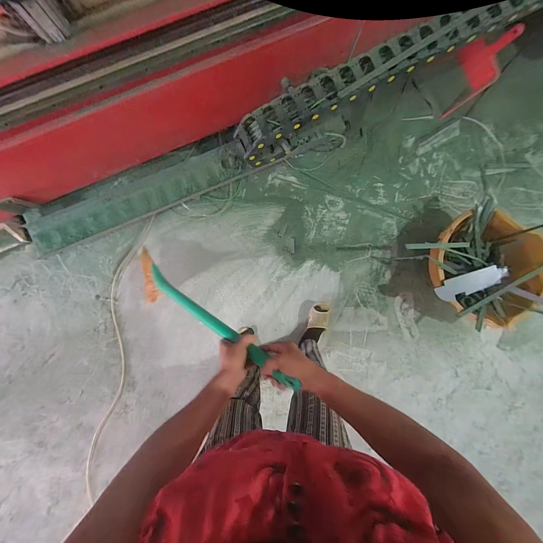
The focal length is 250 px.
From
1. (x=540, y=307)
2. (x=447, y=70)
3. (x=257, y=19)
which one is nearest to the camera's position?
(x=257, y=19)

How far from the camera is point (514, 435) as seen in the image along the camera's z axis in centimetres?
119.1

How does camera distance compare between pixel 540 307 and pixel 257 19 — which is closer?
pixel 257 19

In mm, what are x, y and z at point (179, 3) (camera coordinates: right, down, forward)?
(-205, -596, 564)

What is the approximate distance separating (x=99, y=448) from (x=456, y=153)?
2.099 meters

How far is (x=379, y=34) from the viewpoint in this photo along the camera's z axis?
83.2cm

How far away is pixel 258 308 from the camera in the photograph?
113.7cm

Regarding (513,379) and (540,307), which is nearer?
(540,307)

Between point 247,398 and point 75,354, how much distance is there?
2.822 feet

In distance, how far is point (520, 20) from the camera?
3.191 feet

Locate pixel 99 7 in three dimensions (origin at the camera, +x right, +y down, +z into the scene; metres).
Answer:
(-0.353, -0.542, 0.519)

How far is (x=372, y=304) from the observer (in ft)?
3.835

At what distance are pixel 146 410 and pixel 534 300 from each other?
5.463ft

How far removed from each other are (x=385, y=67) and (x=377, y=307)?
90.0cm

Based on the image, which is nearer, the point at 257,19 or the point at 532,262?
the point at 257,19

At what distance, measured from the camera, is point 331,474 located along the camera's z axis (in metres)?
0.235

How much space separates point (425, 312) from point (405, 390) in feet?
1.224

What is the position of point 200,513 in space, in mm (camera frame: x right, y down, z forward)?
(-57, 193, 202)

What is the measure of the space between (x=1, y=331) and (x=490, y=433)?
225.8cm

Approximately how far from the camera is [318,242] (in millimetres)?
1153

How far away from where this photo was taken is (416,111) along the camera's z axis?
118.3 centimetres

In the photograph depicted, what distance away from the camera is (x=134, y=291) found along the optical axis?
111.9cm

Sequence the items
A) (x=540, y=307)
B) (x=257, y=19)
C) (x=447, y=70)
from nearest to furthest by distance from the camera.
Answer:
(x=257, y=19), (x=540, y=307), (x=447, y=70)
